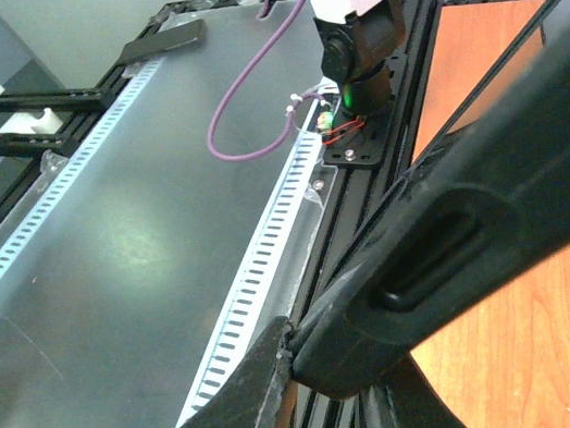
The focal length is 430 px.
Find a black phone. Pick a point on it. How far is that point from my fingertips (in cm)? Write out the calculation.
Where the fingertips would meet: pixel (330, 330), depth: about 9.6 cm
Black phone: pixel (144, 48), depth: about 80.1 cm
Ahead = object depth - fingertip depth = 80.1 - 9.6 = 70.5 cm
Right of the fingertips: about -34.2 cm
Down from the fingertips: about -29.1 cm
Straight-line distance = sqrt(ahead^2 + right^2 + down^2) = sqrt(70.5^2 + (-34.2)^2 + (-29.1)^2) = 83.6 cm
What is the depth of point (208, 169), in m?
0.555
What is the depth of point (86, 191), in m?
0.600
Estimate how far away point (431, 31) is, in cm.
63.9
